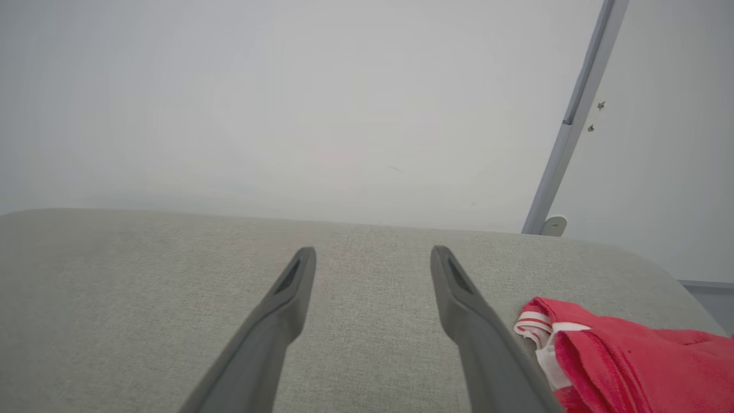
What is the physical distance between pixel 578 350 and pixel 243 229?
14.92 inches

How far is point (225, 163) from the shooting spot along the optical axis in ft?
1.707

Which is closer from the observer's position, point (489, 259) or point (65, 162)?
point (489, 259)

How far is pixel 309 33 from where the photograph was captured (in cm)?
38.7

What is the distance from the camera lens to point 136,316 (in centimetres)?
27.1

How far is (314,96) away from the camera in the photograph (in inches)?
17.31

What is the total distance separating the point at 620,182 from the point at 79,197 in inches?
42.70

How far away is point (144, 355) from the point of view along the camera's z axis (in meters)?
0.237

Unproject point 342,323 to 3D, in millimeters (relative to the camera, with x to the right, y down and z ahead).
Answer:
(-22, 108, 260)

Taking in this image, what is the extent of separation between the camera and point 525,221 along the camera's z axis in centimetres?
53.5

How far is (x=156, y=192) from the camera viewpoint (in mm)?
569

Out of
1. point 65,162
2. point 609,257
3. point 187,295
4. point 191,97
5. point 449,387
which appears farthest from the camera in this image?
point 65,162

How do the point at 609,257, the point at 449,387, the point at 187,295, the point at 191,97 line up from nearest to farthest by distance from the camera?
the point at 449,387 < the point at 187,295 < the point at 609,257 < the point at 191,97

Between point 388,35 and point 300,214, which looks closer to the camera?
point 388,35

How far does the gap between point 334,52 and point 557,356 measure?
42.3 cm

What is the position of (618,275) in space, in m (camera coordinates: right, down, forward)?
(0.295, 0.081, 0.321)

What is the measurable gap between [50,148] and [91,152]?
10.2 centimetres

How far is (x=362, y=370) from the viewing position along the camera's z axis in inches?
8.86

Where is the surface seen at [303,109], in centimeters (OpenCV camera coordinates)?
(-10.1, -15.5, 45.3)

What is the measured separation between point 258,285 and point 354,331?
117 mm

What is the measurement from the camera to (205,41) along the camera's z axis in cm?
40.4

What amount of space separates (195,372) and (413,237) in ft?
0.861

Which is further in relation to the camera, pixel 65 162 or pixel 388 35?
pixel 65 162
